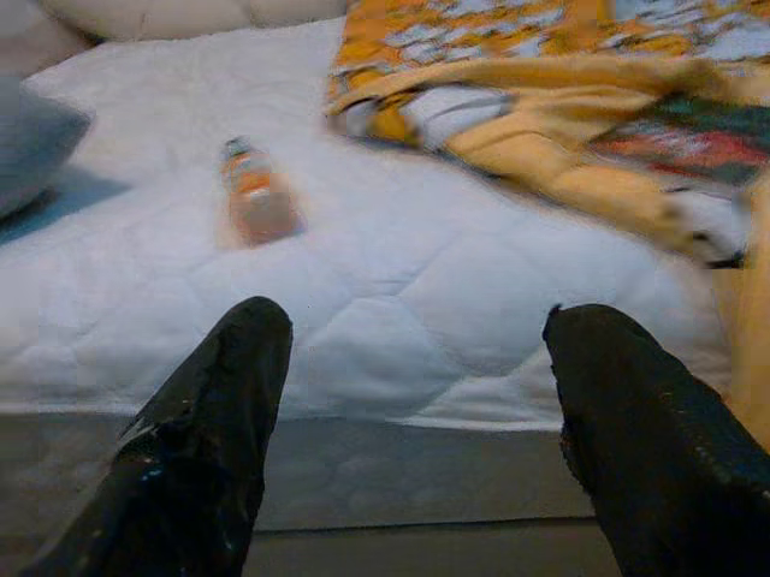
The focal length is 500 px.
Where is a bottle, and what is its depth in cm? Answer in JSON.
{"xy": [262, 215], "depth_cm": 44.6}
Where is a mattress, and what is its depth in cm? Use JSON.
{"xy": [418, 283], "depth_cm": 42.3}
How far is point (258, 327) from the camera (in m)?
0.090
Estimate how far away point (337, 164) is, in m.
0.580
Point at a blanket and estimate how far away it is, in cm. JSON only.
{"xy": [503, 87], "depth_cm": 55.6}
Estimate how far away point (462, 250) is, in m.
0.435
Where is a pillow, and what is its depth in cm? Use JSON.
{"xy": [41, 131], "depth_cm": 49.5}
